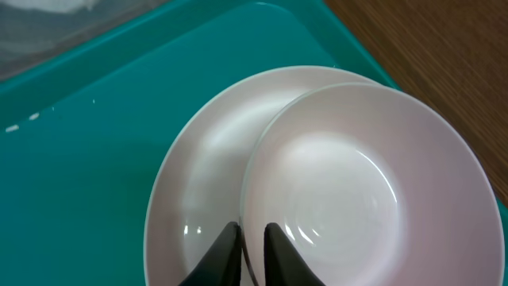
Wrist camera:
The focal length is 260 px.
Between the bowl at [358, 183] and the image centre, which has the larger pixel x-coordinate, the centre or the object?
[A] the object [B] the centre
A
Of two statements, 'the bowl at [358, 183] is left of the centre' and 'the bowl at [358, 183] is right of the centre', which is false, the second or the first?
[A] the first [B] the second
A
